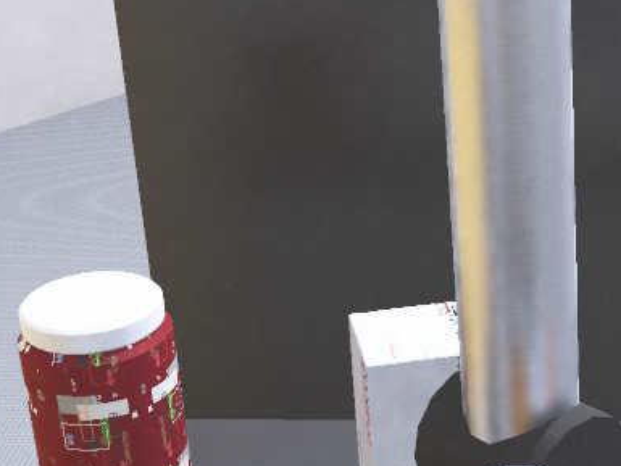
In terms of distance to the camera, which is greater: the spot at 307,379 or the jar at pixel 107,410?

the spot at 307,379

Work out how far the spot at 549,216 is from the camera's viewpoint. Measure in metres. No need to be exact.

0.63 meters

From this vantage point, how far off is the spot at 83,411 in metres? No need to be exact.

0.85 meters

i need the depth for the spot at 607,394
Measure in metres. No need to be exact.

1.25 meters

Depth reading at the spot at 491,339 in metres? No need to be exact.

0.65 meters

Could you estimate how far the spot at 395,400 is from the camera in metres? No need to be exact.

0.82 meters

